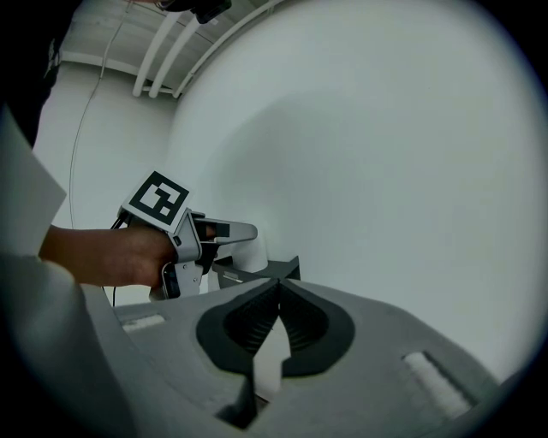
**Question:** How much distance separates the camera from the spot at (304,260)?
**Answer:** 10 inches

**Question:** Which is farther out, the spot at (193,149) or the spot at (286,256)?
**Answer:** the spot at (193,149)

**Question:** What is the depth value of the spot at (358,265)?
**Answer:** 8 inches

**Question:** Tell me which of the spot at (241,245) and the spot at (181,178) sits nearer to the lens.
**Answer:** the spot at (241,245)

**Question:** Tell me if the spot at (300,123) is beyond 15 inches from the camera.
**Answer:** no

